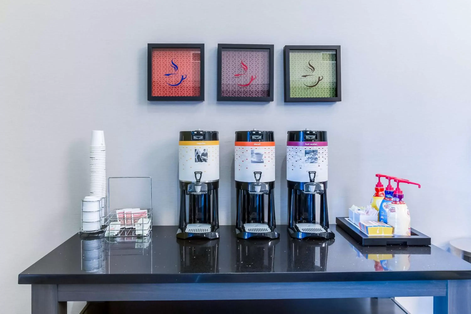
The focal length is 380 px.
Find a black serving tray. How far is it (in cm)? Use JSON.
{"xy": [382, 238], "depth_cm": 183.0}
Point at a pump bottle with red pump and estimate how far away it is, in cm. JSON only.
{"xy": [400, 211], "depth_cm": 188.4}
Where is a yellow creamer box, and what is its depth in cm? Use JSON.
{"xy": [376, 228], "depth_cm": 184.9}
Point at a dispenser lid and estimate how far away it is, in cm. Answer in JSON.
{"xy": [307, 136], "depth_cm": 198.8}
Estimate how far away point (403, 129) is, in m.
2.257
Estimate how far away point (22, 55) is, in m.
2.165
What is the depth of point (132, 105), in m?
2.191
